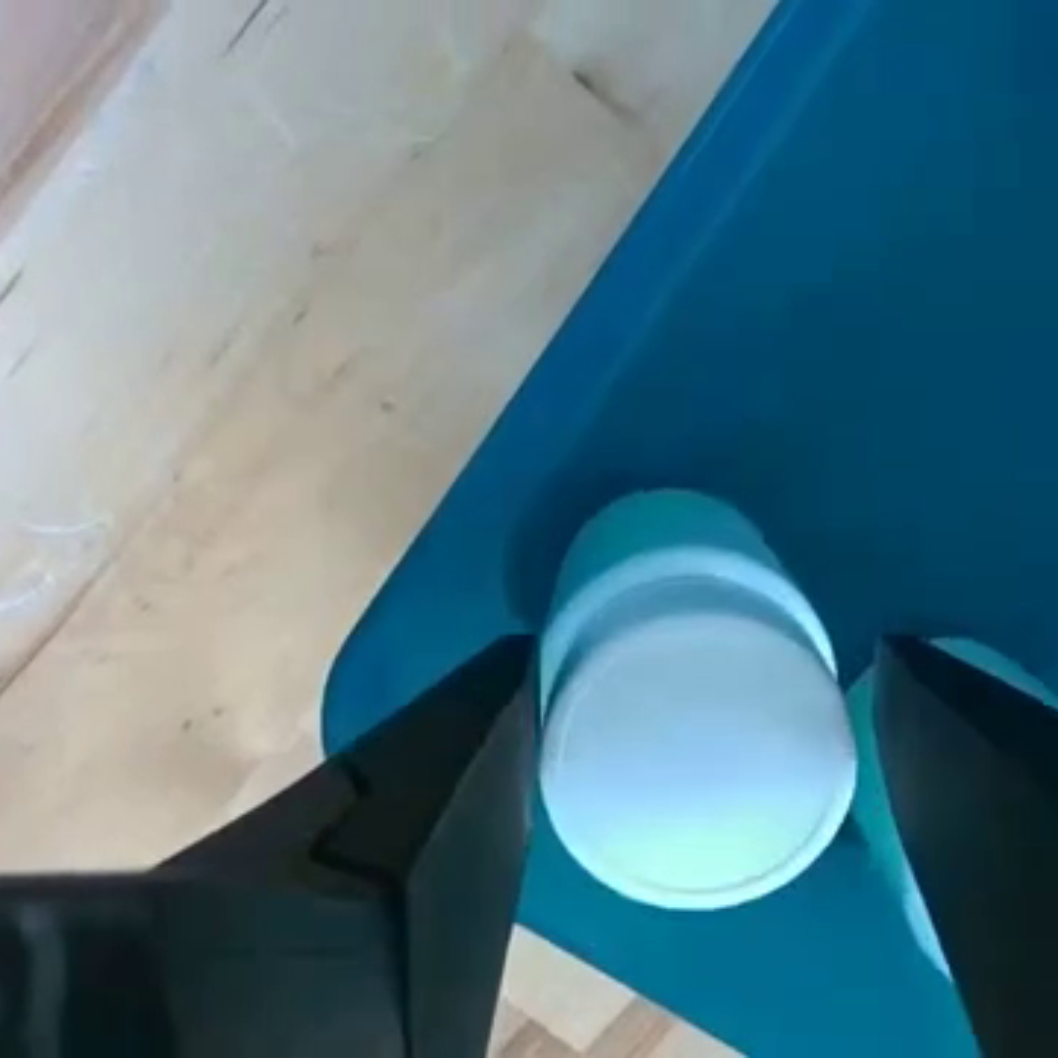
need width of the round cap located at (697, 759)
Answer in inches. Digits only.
1.3
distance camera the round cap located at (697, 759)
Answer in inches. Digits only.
3.8
